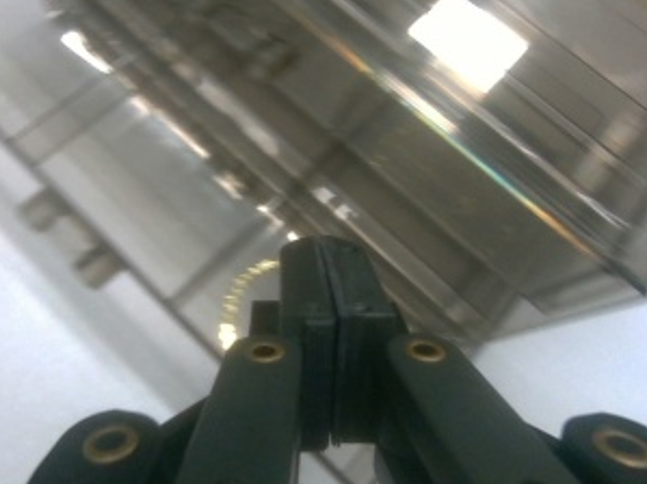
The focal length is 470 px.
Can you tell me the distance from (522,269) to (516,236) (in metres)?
0.011

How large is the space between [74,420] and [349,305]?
13.4 cm

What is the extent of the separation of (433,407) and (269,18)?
0.353 ft

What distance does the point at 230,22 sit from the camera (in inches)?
5.14

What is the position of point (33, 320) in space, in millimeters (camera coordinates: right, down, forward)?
(-109, 30, 166)

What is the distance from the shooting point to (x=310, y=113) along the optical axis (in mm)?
144

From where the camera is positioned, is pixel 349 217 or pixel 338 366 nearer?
pixel 338 366

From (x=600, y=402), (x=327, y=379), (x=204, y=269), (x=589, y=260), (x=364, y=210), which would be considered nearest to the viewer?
(x=327, y=379)

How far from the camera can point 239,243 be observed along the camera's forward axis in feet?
0.654

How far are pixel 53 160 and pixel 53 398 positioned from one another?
0.322 ft

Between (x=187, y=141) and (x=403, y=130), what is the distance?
0.119 m

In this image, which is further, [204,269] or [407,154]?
[204,269]

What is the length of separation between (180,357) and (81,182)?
0.281 ft

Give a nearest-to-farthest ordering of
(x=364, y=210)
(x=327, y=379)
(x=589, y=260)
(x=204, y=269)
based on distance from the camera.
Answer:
(x=327, y=379), (x=589, y=260), (x=364, y=210), (x=204, y=269)

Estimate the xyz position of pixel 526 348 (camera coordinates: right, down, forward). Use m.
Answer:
(0.089, 0.047, 0.216)

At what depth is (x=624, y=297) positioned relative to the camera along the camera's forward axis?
111 mm

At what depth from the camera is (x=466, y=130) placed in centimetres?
11.2

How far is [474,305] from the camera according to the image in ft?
0.512

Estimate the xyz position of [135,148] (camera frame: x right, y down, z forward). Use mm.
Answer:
(-84, -42, 202)

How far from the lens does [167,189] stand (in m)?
0.199

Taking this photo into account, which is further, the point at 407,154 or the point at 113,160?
the point at 113,160

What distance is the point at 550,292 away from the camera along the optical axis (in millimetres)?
129

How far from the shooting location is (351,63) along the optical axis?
0.394 ft
